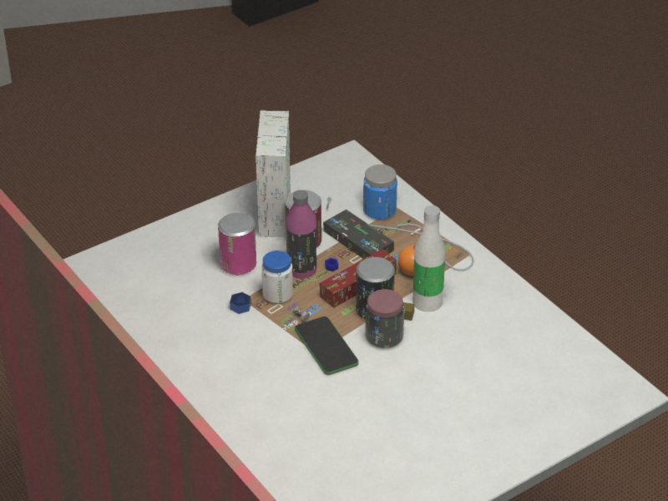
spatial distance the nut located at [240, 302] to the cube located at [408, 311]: 0.34 metres
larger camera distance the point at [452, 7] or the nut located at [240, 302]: the point at [452, 7]
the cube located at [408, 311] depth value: 3.09 metres
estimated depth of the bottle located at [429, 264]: 3.05 metres
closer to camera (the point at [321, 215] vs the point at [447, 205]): the point at [321, 215]
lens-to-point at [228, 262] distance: 3.19 metres
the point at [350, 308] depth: 3.13 metres
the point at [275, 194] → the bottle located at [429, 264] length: 0.38 metres
